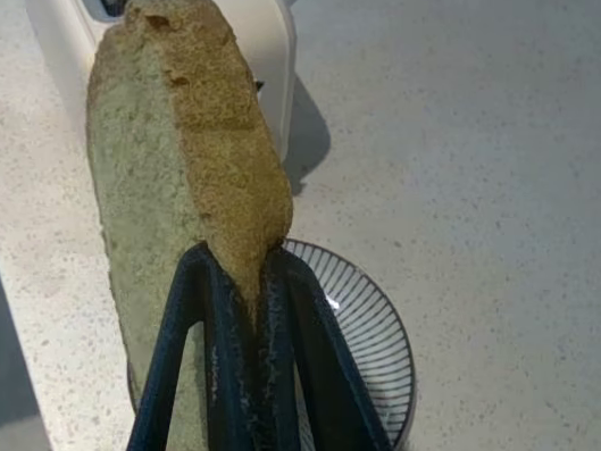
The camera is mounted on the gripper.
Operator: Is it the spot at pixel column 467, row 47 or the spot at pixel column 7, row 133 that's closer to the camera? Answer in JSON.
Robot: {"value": "spot at pixel column 7, row 133"}
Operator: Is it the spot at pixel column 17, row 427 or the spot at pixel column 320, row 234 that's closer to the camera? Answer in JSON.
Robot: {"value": "spot at pixel column 320, row 234"}
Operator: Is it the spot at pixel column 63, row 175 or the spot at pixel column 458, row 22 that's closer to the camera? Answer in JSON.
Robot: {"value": "spot at pixel column 63, row 175"}
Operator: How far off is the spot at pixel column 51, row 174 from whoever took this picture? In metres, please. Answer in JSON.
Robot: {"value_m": 0.54}
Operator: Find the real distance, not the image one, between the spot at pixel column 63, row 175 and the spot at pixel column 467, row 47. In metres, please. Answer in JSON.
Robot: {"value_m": 0.34}
